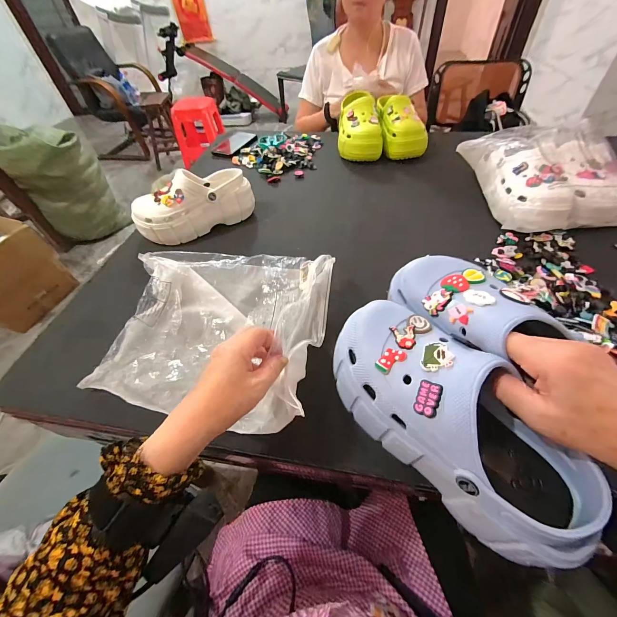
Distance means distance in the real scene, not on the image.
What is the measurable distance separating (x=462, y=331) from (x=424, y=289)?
6.0cm

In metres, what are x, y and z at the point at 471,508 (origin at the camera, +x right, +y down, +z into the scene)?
(0.125, 0.153, 0.223)

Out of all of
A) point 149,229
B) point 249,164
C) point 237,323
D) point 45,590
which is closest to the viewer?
point 45,590

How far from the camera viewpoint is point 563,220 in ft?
1.825

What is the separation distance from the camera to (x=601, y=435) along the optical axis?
0.627ft

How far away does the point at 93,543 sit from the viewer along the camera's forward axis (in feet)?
0.705

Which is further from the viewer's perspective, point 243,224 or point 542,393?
point 243,224

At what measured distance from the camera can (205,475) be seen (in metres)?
0.993

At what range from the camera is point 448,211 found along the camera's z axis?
62.9 cm

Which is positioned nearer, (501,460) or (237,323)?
(501,460)

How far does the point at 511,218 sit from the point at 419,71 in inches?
37.26

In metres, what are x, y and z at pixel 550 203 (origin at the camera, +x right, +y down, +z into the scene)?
(0.444, -0.193, 0.533)

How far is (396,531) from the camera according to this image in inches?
19.17

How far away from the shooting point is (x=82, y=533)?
217mm

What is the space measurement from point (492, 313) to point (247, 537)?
1.657 ft

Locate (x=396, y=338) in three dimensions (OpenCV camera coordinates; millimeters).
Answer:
(83, 28, 273)

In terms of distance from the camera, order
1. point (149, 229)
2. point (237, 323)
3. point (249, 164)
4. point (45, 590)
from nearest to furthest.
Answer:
point (45, 590), point (237, 323), point (149, 229), point (249, 164)

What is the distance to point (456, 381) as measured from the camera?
0.756 feet

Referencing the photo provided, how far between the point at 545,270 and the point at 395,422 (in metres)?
0.446

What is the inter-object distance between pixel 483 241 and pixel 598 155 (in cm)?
28.4

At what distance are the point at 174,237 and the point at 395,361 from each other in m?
0.532

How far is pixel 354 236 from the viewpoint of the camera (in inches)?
22.79

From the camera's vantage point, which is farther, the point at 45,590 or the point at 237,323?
the point at 237,323
